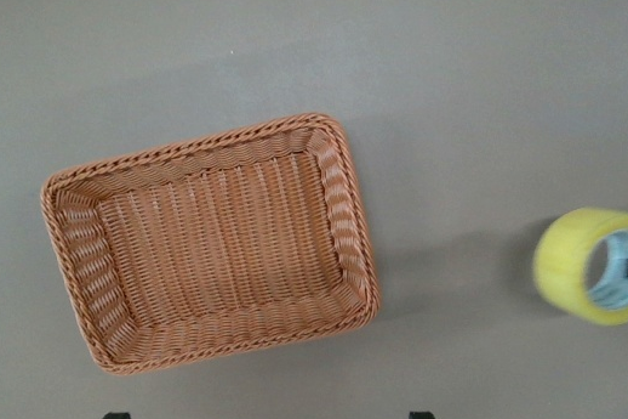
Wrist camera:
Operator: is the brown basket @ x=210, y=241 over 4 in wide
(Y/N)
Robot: Y.
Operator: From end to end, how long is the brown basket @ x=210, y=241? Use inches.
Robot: 13.6 in.
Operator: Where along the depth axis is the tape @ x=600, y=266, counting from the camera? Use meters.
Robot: 0.580 m.
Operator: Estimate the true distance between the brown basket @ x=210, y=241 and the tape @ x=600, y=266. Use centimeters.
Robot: 48.5 cm.
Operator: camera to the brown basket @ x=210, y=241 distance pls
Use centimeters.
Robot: 57.9 cm.
